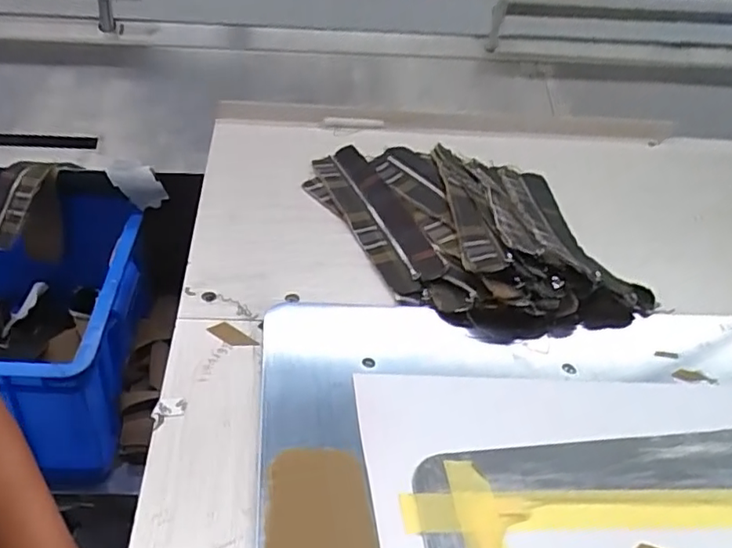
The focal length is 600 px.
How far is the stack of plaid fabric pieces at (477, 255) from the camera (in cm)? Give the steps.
Opposite edges: (314, 160), (650, 314)
Real size: about 35.7 cm
Size in pixels = sqrt((650 - 314)^2 + (314 - 160)^2) = 370 px
Depth = focal length * real size / size in pixels = 600 * 35.7 / 370 = 57.9 cm
